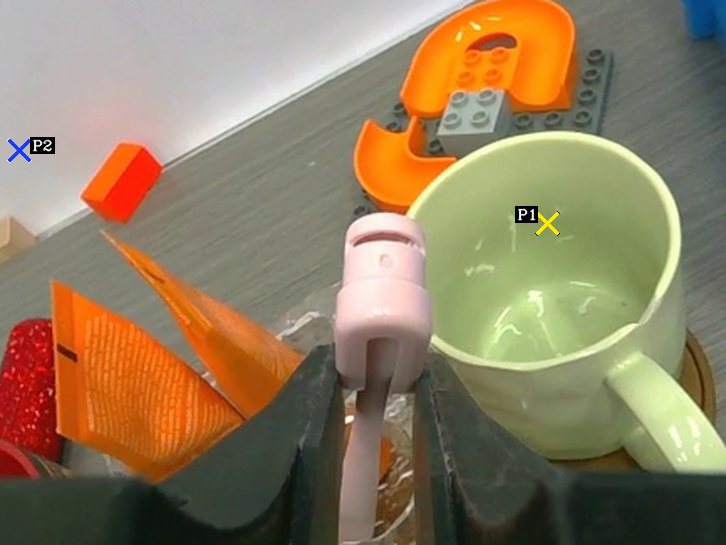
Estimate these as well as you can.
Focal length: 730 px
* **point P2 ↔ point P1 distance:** 39.9 cm
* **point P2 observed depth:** 51.2 cm
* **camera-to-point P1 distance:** 26.5 cm
